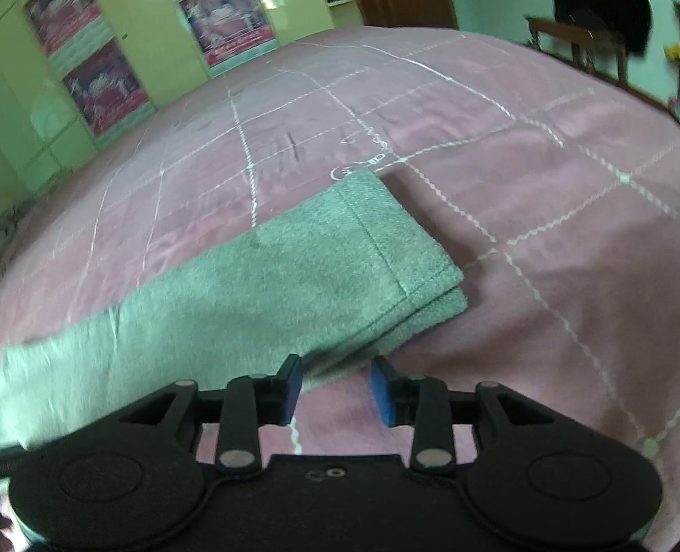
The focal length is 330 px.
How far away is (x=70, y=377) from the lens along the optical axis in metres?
0.239

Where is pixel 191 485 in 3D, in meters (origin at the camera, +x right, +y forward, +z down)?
(-0.025, 0.044, 0.036)

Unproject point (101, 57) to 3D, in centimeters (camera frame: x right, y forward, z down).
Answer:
(-127.9, 115.3, -119.3)

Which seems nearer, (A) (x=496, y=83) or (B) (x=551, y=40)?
(A) (x=496, y=83)

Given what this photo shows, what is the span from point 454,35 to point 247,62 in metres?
0.893

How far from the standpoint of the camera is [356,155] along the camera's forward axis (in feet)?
1.024

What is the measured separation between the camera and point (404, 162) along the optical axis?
281 millimetres

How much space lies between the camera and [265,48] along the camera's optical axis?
151.2 cm

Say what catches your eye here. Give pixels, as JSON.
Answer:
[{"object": "wooden chair", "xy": [582, 43]}]

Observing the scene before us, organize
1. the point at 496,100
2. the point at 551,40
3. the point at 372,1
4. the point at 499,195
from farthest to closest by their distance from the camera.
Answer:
the point at 372,1 → the point at 551,40 → the point at 496,100 → the point at 499,195

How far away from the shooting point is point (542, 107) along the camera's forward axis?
293mm

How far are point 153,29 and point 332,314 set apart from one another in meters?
1.934

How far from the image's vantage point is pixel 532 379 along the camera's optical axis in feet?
0.463

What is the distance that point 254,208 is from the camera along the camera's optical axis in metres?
0.313

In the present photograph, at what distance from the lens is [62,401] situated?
0.725 ft

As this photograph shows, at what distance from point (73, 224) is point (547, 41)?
2511 millimetres

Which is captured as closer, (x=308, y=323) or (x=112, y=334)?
(x=308, y=323)

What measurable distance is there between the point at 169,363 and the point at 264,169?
9.48 inches
